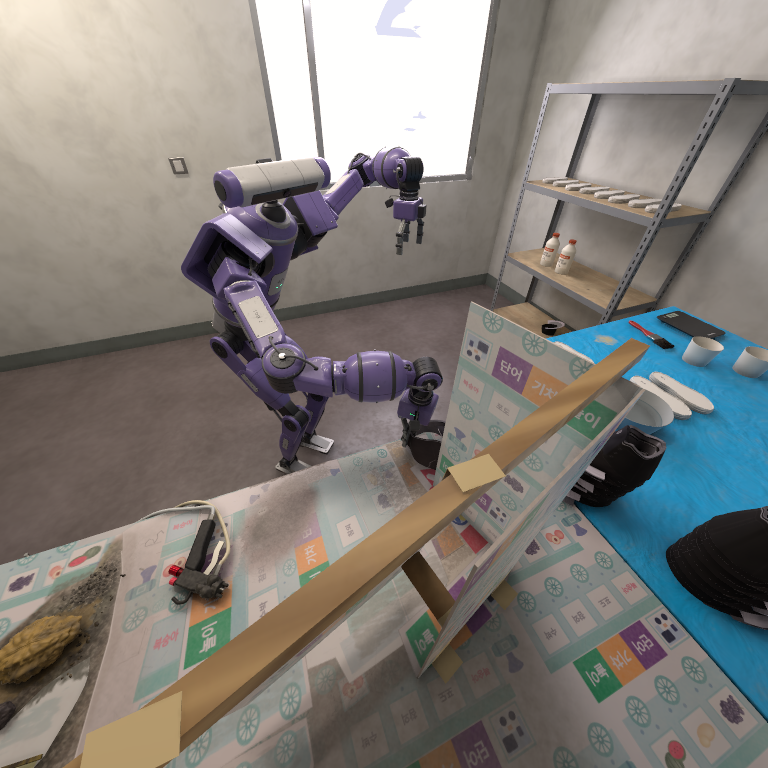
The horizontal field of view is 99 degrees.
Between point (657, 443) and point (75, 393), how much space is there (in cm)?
308.5

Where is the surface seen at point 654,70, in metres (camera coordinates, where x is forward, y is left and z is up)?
(1.795, -1.494, 1.731)

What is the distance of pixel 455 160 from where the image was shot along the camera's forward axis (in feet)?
8.856

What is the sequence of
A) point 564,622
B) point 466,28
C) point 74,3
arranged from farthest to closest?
point 466,28 → point 74,3 → point 564,622

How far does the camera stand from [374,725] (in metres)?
0.552

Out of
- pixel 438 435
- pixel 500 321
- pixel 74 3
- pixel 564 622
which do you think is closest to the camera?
pixel 500 321

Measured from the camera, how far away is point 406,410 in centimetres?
85.2

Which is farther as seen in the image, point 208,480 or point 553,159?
point 553,159

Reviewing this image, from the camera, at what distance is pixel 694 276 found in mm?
1850

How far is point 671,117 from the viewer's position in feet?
5.826

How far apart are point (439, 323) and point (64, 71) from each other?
269.5 centimetres

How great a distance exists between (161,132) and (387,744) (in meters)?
2.824

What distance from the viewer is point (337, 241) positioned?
105.99 inches

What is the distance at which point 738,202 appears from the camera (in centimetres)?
161.6

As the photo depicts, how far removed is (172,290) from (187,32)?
4.859 feet

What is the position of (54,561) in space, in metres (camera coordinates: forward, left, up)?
(0.739, 0.749, -0.403)

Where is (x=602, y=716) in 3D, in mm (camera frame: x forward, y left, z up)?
(562, -378, -575)

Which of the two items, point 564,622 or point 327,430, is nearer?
point 564,622

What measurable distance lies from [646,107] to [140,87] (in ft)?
9.332

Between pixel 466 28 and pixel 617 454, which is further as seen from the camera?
pixel 466 28

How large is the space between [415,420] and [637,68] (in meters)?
2.568

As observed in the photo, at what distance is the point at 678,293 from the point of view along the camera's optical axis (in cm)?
194.0

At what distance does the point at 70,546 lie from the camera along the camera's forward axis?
0.763 metres
